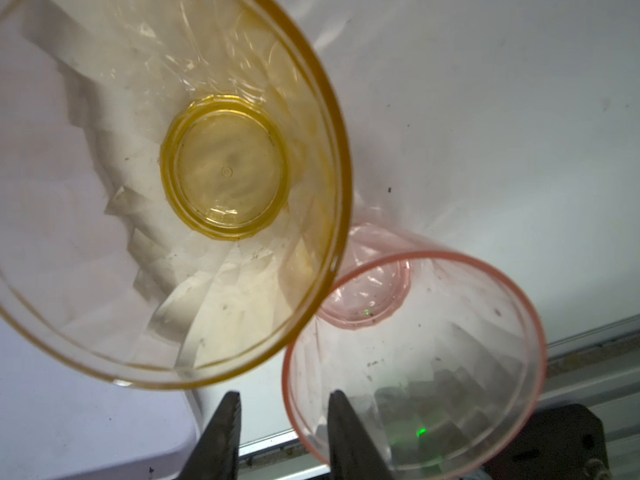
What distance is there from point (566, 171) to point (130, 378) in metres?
0.197

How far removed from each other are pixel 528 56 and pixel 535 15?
0.014 meters

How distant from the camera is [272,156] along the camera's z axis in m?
0.140

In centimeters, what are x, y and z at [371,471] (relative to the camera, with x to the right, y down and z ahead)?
(1.1, 4.7, 6.6)

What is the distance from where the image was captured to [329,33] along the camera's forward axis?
12.9cm

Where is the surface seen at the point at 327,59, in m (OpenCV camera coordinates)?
(0.002, -0.076, 0.132)

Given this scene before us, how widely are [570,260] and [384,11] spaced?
0.493 ft

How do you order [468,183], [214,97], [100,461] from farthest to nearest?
[100,461]
[468,183]
[214,97]

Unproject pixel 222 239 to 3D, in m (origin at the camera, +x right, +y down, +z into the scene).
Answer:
(-0.051, 0.000, 0.145)

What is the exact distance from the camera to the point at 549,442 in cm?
18.1

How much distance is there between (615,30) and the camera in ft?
0.467

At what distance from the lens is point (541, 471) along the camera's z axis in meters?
0.185

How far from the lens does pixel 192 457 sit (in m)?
0.065

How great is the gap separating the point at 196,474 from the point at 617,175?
0.210 meters

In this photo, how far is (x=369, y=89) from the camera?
13.7 cm

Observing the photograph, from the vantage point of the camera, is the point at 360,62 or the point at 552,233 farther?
the point at 552,233

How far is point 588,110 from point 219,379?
0.618ft

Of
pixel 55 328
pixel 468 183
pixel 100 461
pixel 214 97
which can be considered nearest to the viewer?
pixel 55 328

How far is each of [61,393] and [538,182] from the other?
0.929ft

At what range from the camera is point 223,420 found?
7.7 cm

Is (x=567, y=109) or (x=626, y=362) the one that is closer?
(x=567, y=109)

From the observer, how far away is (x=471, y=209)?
15.8 cm
